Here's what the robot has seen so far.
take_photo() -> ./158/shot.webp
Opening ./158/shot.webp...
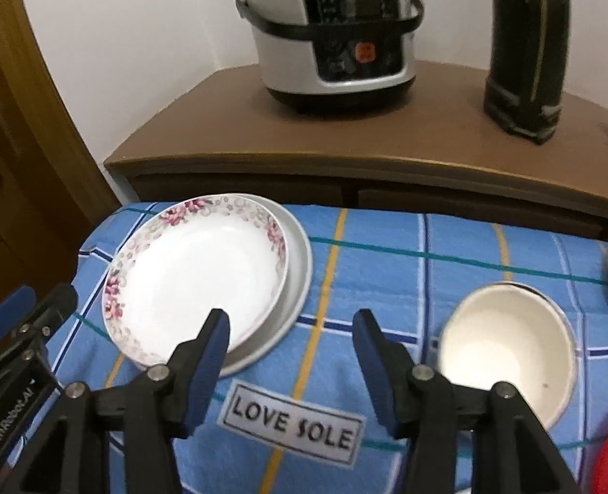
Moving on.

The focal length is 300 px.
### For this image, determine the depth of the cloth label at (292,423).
17.1 centimeters.

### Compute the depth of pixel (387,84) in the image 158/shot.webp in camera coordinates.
28.6 centimeters.

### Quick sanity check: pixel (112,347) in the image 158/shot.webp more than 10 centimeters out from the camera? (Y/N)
Y.

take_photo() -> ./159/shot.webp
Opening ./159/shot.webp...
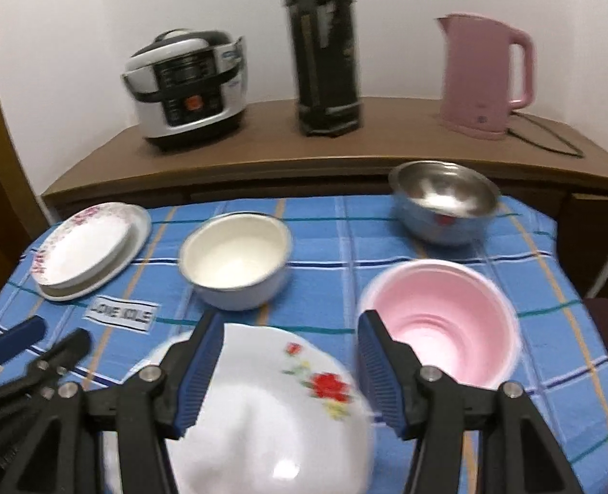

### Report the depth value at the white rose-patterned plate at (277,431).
17.2 centimeters.

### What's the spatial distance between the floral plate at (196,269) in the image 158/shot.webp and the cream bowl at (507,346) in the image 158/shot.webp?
26.8 centimeters.

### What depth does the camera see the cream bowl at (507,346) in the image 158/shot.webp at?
16.8 centimeters.

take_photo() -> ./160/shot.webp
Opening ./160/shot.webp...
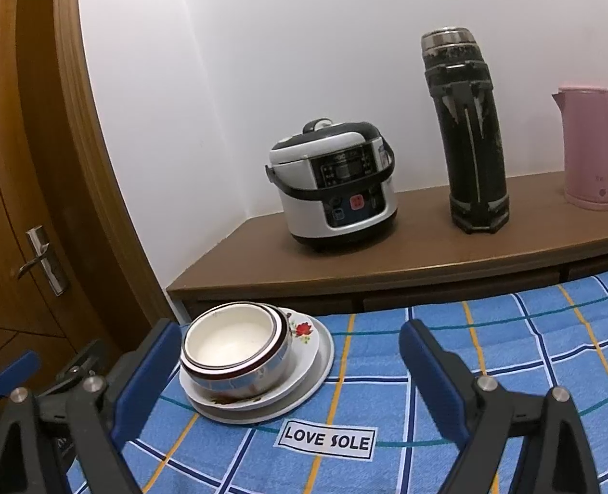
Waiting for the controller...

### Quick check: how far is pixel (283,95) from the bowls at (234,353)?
66.1 centimeters.

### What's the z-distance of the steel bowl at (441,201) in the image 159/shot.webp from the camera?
32.5 centimeters.

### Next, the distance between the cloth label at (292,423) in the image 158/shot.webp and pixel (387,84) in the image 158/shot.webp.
33.7 centimeters.

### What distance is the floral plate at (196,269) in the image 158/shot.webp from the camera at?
25.9 centimeters.

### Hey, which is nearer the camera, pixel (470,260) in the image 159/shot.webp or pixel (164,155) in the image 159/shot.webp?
Pixel (470,260) in the image 159/shot.webp.

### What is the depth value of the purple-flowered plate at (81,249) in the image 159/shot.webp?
34.0 centimeters.

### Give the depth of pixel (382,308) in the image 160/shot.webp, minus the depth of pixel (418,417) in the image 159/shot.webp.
36.4 centimeters.

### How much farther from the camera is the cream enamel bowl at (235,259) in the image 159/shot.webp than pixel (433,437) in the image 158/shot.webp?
24.9 centimeters.

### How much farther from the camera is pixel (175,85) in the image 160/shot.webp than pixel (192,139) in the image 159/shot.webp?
14.4 centimeters.

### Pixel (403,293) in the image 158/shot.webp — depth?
22.0 centimeters.

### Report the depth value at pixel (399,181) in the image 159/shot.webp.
32.2 centimeters.

